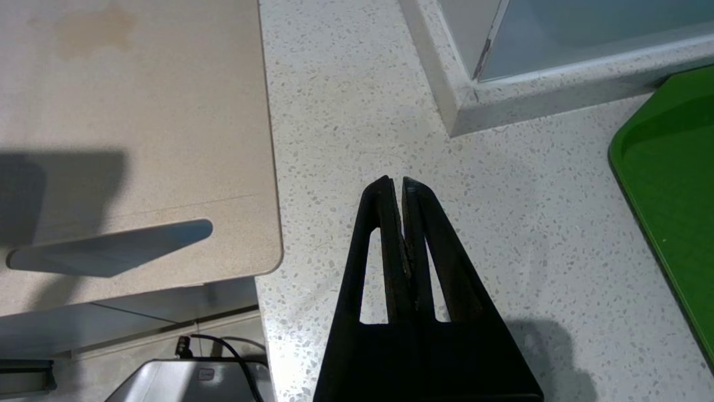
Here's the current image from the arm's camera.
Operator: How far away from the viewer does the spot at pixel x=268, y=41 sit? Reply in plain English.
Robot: Relative to the camera, the spot at pixel x=268, y=41 sits at a depth of 16.3 in.
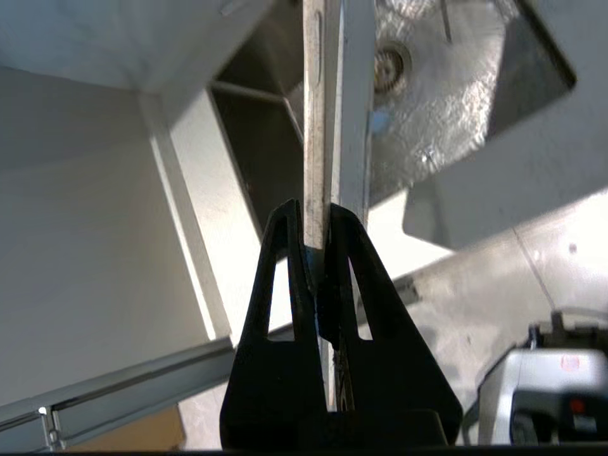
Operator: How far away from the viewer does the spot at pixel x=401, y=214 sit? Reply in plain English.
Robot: Relative to the camera, the spot at pixel x=401, y=214 sits at a depth of 22.9 in.
